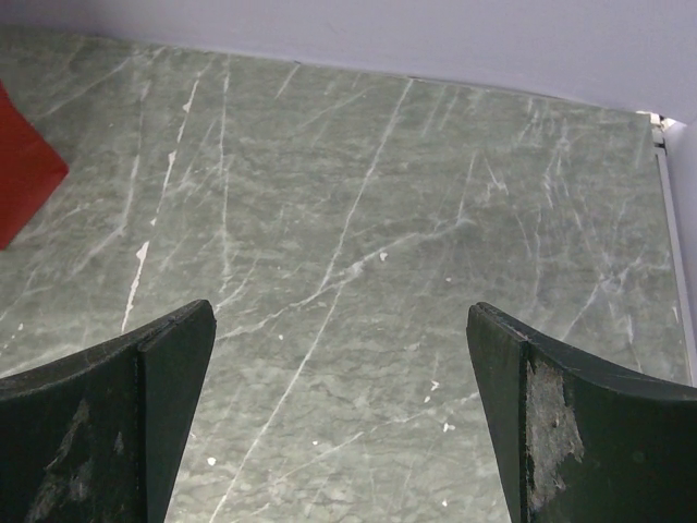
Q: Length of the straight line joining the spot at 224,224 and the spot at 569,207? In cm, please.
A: About 40.7 cm
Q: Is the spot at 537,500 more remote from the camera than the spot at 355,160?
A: No
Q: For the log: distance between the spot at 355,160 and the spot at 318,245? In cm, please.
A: About 11.8 cm
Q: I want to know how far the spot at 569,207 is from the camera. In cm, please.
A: About 51.6 cm
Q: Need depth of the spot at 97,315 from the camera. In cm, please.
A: About 43.7 cm
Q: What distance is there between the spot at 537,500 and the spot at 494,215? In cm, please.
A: About 44.2 cm
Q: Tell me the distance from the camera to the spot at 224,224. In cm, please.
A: About 47.9 cm
